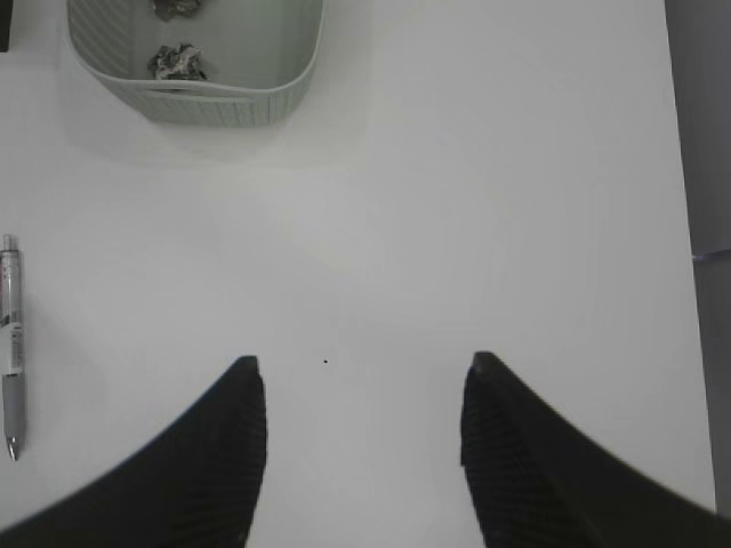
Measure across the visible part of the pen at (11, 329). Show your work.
Physical size ≈ 15.3 cm
Edges: (9, 235), (14, 460)
Size in pixels = √((14 − 9)² + (460 − 235)²) = 225 px
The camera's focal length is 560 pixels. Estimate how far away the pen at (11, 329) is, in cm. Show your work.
Distance = focal length × physical size / size in pixels = 560 × 15.3 / 225 = 38.1 cm
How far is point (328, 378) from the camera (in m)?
0.41
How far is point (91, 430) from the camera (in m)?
0.39
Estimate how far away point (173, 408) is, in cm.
39.5
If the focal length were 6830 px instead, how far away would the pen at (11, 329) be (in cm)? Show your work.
Distance = focal length × physical size / size in pixels = 6830 × 15.3 / 225 = 464.4 cm
